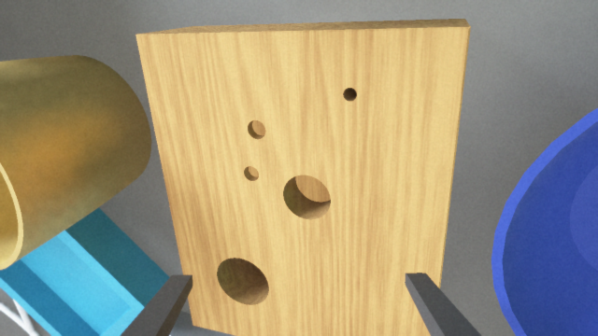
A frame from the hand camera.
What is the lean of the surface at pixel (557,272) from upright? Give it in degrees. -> 47°.
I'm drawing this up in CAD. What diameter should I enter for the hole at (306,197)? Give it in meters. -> 0.017 m.
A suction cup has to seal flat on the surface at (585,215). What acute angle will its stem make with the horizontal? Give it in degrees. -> 90°.
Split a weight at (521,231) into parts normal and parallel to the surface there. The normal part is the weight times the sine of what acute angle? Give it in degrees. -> 34°.
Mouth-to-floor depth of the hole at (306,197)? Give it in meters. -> 0.013 m.
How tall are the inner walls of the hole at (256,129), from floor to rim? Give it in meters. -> 0.004 m.
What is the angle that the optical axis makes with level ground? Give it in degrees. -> 60°.
